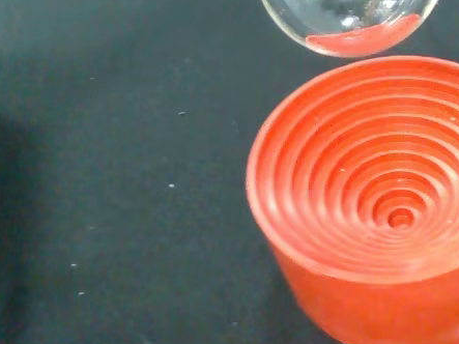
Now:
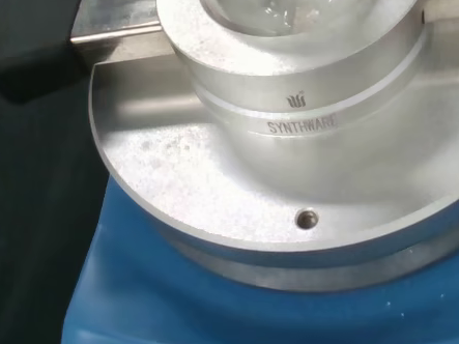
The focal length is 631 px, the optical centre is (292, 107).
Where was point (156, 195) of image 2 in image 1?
out of view
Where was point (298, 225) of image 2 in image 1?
out of view
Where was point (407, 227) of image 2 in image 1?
out of view
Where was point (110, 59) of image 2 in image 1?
out of view
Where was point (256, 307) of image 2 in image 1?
out of view
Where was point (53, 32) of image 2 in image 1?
out of view
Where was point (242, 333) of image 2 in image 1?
out of view
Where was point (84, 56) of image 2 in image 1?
out of view
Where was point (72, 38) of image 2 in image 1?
out of view
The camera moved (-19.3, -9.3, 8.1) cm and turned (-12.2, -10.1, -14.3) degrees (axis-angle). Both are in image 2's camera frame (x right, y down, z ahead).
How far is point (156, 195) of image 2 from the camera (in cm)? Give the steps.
Match in image 1: out of view, so can't triangulate
Depth by eye ≈ 17.7 cm
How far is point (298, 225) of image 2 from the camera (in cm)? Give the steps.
Match in image 1: out of view, so can't triangulate
Depth by eye ≈ 16.5 cm
